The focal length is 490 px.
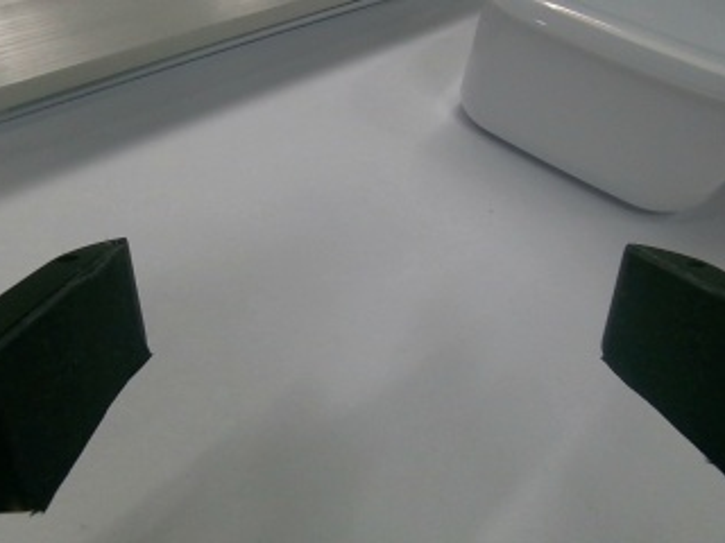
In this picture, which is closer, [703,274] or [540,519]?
[703,274]

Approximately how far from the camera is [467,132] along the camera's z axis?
0.236m

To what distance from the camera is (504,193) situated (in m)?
0.211

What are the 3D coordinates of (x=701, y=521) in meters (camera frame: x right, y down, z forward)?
(0.090, 0.067, 0.134)

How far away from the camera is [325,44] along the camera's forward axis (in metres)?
0.272

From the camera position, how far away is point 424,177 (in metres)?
0.210

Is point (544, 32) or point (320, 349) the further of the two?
point (544, 32)

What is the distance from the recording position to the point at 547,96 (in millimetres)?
203

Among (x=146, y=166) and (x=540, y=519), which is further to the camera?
(x=146, y=166)

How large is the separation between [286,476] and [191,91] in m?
0.183

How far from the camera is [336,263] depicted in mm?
174

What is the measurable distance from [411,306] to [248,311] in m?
0.054

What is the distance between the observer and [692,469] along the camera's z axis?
0.144m

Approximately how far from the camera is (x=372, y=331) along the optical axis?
158mm

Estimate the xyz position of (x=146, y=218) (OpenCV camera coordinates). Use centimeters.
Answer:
(-7.9, -1.9, 17.6)

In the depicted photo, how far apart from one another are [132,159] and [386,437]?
14.7 cm

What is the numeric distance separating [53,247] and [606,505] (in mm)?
186
